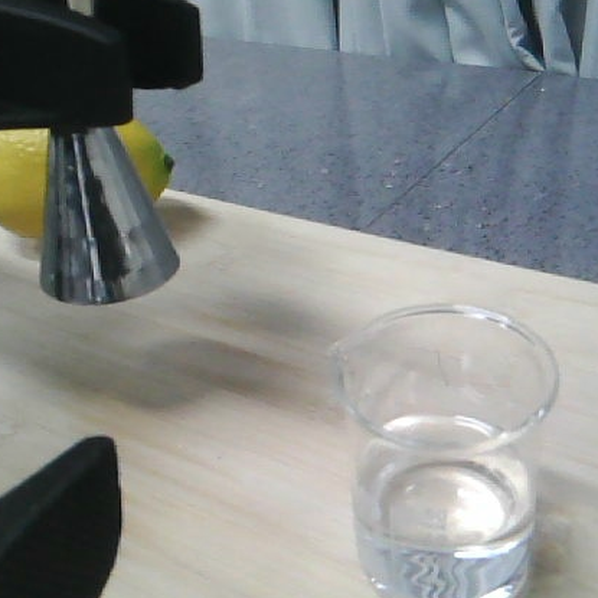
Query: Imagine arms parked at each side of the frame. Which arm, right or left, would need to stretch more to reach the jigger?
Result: right
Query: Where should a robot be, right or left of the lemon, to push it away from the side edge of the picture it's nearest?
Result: left
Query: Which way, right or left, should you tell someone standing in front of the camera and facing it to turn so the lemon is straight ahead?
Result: right
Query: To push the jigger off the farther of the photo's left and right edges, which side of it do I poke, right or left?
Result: left
